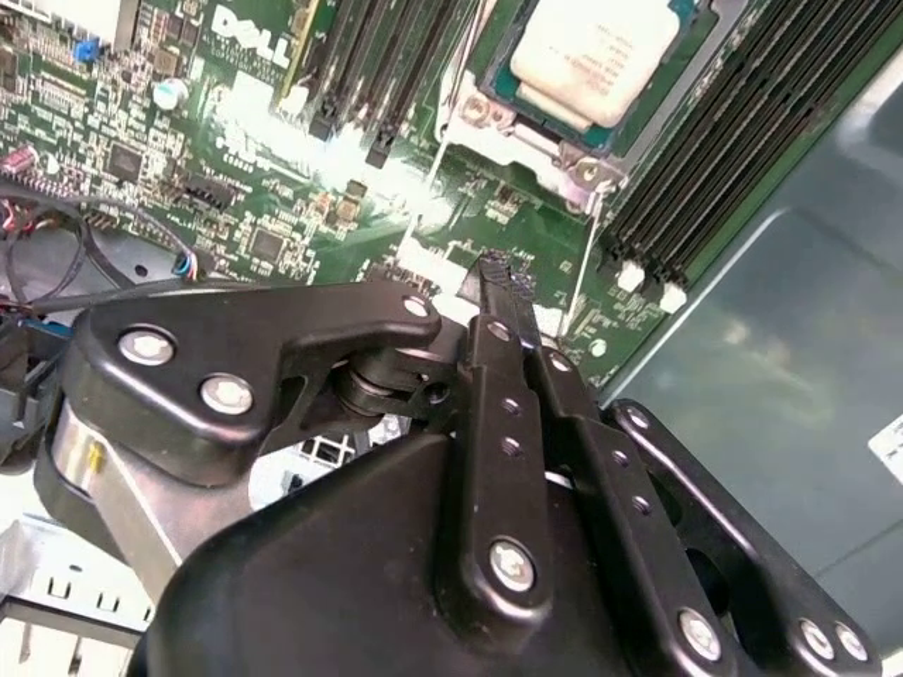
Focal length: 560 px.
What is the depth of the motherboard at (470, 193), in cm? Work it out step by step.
True span: about 27.8 cm
Edges: (35, 193), (766, 193)
Span in pixels = 766 - 35 = 731 px
Distance from the camera = focal length * true span / span in pixels = 560 * 27.8 / 731 = 21.3 cm
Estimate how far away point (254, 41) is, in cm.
18.5
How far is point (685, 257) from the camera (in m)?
0.220
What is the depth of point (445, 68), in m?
0.187
